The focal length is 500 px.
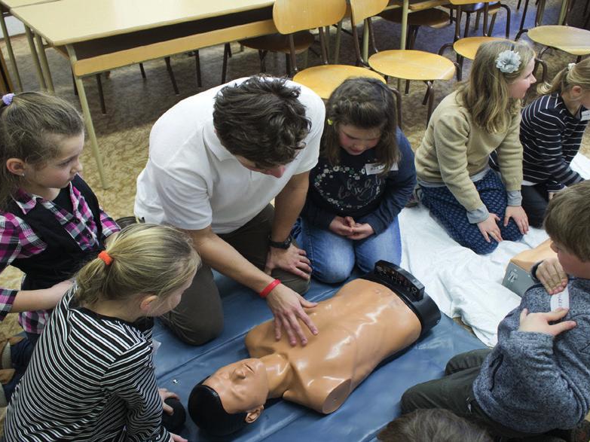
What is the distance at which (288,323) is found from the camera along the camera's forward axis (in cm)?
155

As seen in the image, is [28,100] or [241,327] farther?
[241,327]

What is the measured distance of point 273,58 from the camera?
14.4ft

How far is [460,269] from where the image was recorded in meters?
2.14

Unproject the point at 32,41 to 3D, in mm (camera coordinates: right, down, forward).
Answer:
(-1622, -1106, 3003)

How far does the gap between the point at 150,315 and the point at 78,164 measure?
46cm

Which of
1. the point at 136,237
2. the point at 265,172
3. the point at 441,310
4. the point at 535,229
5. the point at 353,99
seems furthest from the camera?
the point at 535,229

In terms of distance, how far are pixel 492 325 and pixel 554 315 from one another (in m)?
0.90

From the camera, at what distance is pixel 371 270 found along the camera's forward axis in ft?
6.50

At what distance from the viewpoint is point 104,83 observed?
3972 millimetres

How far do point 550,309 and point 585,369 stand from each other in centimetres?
14

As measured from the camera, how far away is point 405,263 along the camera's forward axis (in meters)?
2.21

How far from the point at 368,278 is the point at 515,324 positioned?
0.66 m

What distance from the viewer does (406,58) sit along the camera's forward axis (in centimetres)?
319

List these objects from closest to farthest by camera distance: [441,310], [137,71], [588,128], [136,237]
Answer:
[136,237] → [441,310] → [588,128] → [137,71]

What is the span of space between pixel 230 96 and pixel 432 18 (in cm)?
313

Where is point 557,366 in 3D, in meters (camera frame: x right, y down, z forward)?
(0.55, 0.30, 1.06)

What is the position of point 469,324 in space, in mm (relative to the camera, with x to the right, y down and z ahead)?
(668, 397, 1939)

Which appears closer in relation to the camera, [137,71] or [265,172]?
[265,172]

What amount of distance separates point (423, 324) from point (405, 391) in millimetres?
238

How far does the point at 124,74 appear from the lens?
4102 mm

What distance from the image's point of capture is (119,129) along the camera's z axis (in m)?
3.37
